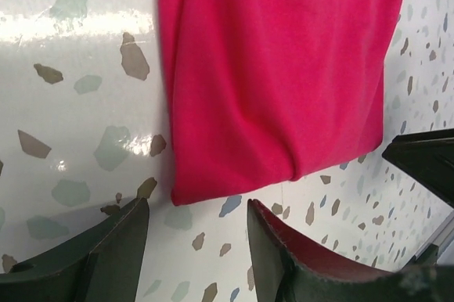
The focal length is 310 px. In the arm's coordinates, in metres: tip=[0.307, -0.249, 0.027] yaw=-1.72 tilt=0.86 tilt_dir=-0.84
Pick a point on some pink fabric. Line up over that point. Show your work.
Pink fabric: at (275, 48)
Where the gripper would land: (184, 198)
Offset right in the picture ≈ 0.043 m
Offset up in the picture ≈ 0.075 m
Picture right, in the arm's axes = (cos(yaw), sin(yaw)) = (cos(-1.72), sin(-1.72)) = (-0.149, -0.989)
Picture up, in the arm's axes = (-sin(yaw), cos(yaw)) = (0.989, -0.149)
Move = offset right * picture right + offset up * picture up = 0.043 * (-0.149, -0.989) + 0.075 * (0.989, -0.149) = (0.068, -0.054) m
Goal = tip + move = (0.307, -0.249) + (0.068, -0.054) = (0.375, -0.303) m
Length of the move = sqrt(0.068^2 + (-0.054)^2) = 0.087 m
Lined up already (within 0.02 m)? 0.087 >= 0.02, so no
